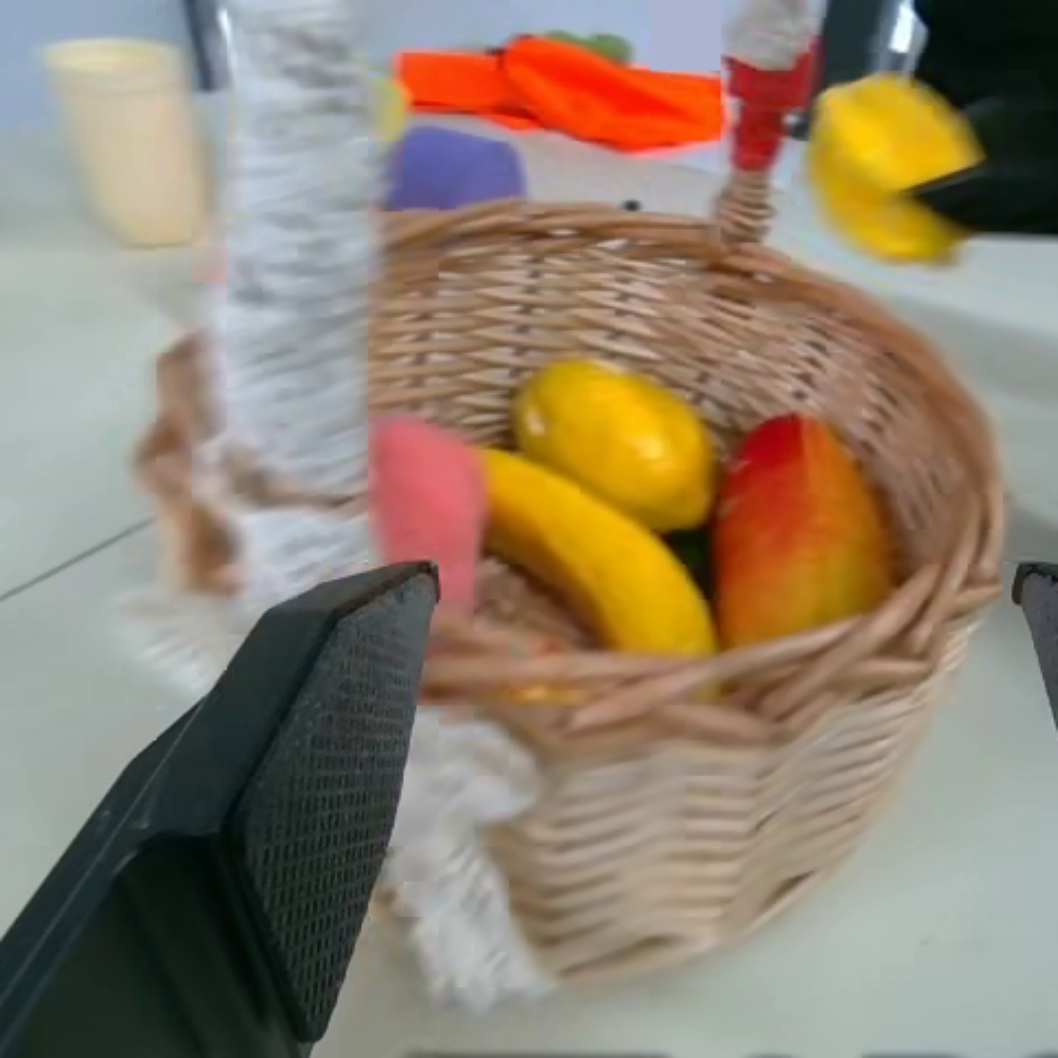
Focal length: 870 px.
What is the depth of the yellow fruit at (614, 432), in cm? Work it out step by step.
Physical span ≈ 7.2 cm
Edges: (529, 381), (712, 491)
Span in the image = √((712 - 529)² + (491 - 381)²) = 214 px
Distance from the camera = focal length · physical span / span in the image = 870 · 7.2 / 214 = 29.3 cm
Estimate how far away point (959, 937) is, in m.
0.211
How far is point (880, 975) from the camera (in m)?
0.202
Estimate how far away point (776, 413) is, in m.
0.291
